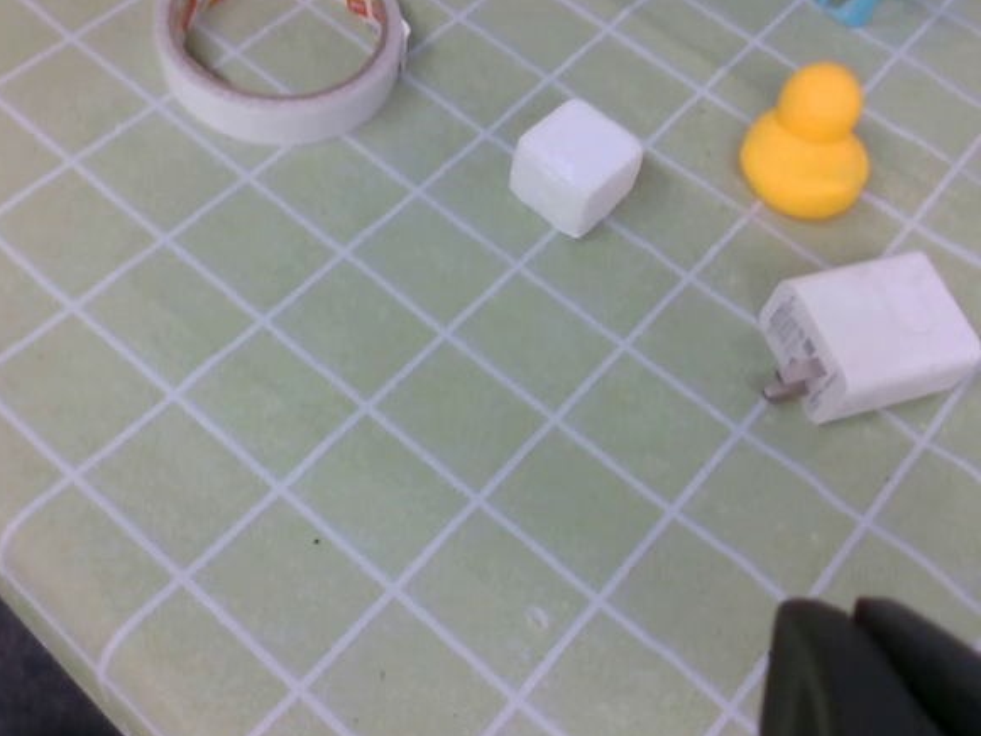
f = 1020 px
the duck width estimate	1.8 inches
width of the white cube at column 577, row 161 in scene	1.7 inches
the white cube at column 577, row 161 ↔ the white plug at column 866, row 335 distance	4.6 inches
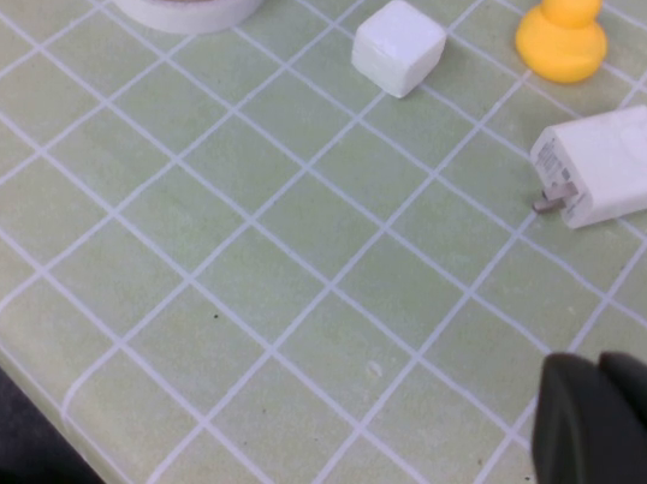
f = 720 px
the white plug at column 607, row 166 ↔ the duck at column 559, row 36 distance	3.3 inches
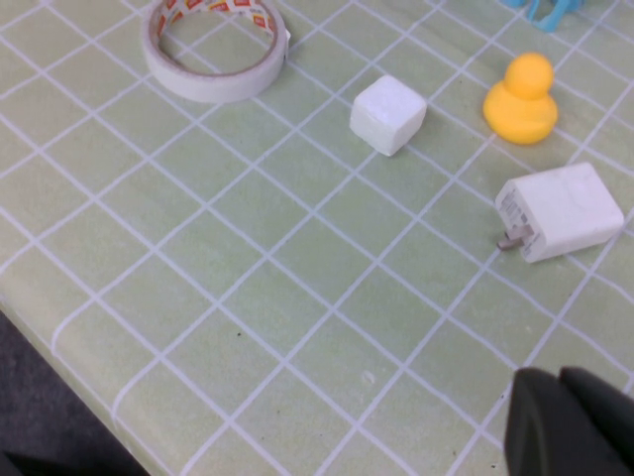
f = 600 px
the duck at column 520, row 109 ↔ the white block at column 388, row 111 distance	3.5 inches
